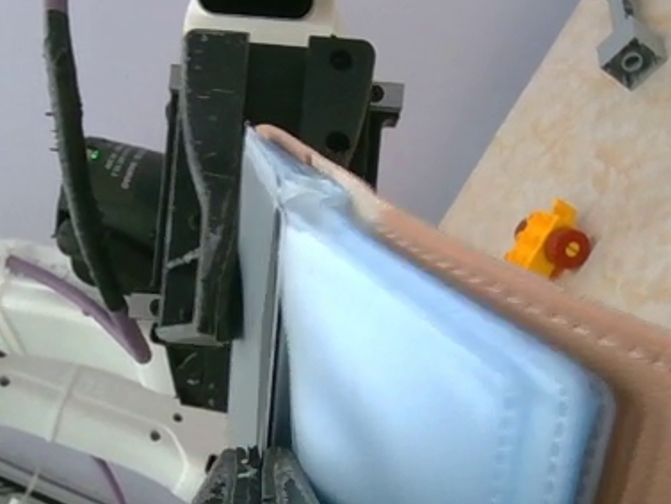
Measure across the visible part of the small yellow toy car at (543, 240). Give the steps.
Actual size ~ 4.7 cm
Edges: (529, 216), (562, 272)
Size in pixels = sqrt((562 - 529)**2 + (272 - 216)**2) = 65 px
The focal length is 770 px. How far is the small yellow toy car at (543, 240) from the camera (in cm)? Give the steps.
Depth = focal length * actual size / size in pixels = 770 * 4.7 / 65 = 55.7 cm
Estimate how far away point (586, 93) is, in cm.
61.6
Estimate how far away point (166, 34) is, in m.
0.708
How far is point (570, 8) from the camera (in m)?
0.748
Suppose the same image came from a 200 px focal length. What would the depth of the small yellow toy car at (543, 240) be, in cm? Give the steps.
Depth = focal length * actual size / size in pixels = 200 * 4.7 / 65 = 14.5 cm
